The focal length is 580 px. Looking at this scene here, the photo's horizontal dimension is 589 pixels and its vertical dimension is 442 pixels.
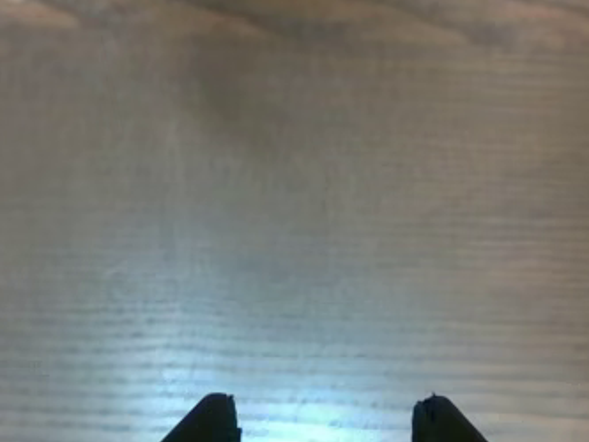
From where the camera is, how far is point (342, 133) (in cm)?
24.6

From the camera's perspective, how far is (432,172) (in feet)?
0.824

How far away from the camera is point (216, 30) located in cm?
23.7

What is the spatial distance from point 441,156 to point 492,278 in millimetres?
61

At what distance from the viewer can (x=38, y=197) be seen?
23.9 cm

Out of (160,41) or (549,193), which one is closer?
(160,41)

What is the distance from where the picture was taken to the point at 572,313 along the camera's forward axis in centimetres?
26.4

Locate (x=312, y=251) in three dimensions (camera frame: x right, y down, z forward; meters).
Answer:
(0.008, 0.013, 0.250)

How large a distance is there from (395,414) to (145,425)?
0.111 m

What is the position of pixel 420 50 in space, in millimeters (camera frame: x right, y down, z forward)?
(54, -74, 245)

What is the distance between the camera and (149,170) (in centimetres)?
24.1

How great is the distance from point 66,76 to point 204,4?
0.062 meters

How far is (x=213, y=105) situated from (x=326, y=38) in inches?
2.17

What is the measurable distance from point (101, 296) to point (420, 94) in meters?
0.160

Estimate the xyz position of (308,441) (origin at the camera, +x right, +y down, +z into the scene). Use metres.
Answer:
(0.007, 0.100, 0.259)

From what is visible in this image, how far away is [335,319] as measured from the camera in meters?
0.254

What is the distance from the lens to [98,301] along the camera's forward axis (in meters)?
0.245

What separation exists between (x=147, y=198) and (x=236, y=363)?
0.080m

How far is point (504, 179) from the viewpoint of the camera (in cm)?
25.4
